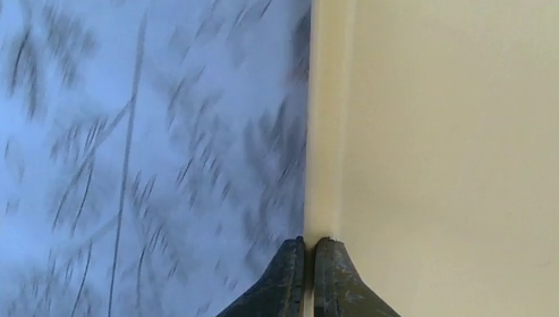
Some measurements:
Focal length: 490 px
Guess how far the surface at (507, 180) is from the lens. I need it in cm.
=> ~14.0 cm
Am I right that the surface at (360, 63) is closer to the camera than the surface at (163, 177), or not? Reply YES or NO.
=> YES
Check whether the distance from the camera to the surface at (248, 173) is below 20 cm. Reply YES or NO.
=> YES
